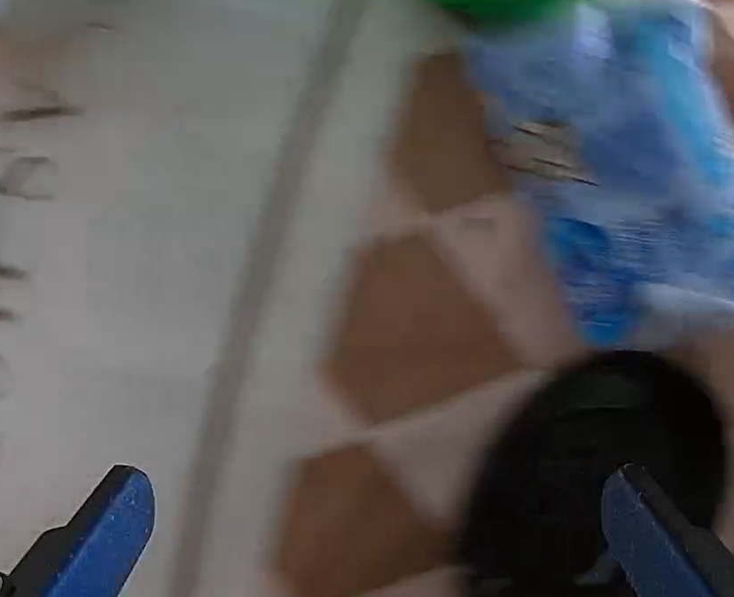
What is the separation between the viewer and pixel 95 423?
0.132 m

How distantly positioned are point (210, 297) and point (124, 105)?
0.061 metres

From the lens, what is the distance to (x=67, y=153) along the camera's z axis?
133 millimetres

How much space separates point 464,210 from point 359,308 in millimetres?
37

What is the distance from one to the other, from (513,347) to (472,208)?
38mm

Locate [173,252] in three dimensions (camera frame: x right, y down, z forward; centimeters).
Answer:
(-5.0, -1.2, 13.5)

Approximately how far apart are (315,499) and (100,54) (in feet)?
0.461

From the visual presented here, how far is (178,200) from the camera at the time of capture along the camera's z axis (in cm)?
13.5

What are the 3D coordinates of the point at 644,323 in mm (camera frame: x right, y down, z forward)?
(75, 7, 134)

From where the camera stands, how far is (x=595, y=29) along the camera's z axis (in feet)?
0.426

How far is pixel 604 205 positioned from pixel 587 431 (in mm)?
63

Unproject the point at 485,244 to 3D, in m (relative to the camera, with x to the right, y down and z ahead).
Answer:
(0.031, -0.014, 0.139)

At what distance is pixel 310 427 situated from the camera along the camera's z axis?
13.6 centimetres

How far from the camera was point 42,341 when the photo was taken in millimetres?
132

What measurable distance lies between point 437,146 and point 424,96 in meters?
0.015

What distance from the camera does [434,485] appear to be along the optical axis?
137mm

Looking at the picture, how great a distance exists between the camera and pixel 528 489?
13.9 cm

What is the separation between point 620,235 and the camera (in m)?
0.135
